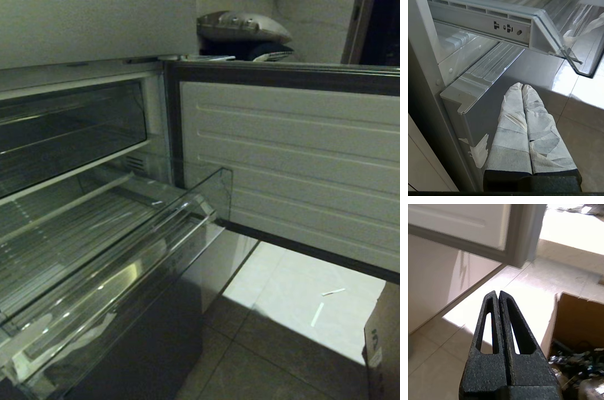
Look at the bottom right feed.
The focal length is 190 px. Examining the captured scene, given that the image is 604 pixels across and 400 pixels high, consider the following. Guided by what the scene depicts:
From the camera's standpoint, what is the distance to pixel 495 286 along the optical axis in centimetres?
155.3

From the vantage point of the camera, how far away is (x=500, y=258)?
341 mm

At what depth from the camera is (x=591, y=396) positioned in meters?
0.88

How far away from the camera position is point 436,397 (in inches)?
33.59

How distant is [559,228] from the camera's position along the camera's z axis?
16.97 inches

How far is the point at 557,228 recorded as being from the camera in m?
0.43
